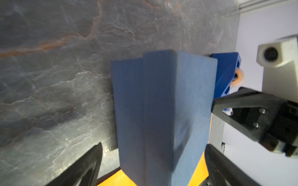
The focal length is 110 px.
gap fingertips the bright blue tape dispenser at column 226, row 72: 0.287 metres
